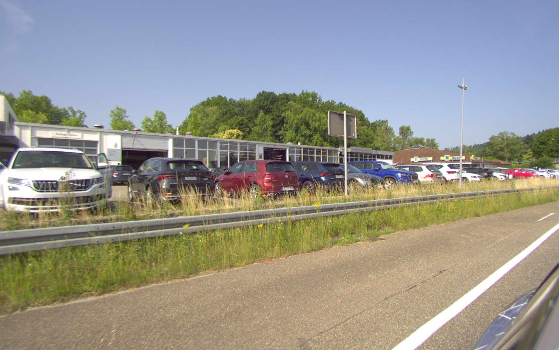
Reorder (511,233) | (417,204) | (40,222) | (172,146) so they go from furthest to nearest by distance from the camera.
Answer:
(172,146)
(417,204)
(511,233)
(40,222)

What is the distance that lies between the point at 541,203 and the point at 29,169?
2176cm

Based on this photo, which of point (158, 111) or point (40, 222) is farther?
point (158, 111)

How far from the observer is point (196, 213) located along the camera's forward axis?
5.76 metres

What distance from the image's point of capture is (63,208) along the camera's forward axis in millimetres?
4581

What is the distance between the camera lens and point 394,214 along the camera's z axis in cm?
892

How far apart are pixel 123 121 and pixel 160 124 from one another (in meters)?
8.83

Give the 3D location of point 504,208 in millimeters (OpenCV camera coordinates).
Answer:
(10156, 1561, 12853)

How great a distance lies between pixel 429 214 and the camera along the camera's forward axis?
31.6ft

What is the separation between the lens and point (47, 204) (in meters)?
4.95

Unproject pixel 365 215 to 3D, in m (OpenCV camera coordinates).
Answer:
(2.53, 1.19, 8.15)

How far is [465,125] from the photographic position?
52.9 feet

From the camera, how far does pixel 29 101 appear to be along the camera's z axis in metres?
61.4

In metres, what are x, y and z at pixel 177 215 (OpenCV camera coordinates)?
(-2.04, 0.88, 6.02)

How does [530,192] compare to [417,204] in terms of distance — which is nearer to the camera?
[417,204]

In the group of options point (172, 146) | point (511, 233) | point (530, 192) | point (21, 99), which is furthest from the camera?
point (21, 99)

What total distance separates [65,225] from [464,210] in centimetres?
1215

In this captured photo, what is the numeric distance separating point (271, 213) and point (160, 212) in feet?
7.87

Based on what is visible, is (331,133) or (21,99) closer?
(331,133)

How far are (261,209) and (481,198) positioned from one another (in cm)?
1110

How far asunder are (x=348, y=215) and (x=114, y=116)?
253 feet

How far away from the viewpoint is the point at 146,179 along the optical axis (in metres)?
8.47

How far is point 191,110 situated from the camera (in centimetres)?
7979
